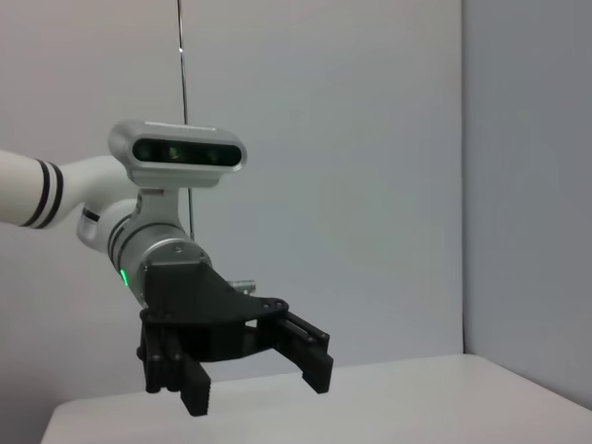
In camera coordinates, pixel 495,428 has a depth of 62.7 cm.
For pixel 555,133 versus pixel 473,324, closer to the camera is pixel 555,133.
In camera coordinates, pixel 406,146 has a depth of 83.6 cm.
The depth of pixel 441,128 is 84.8 cm.
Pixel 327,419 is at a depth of 66.5 cm.
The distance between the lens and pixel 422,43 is 82.6 cm.
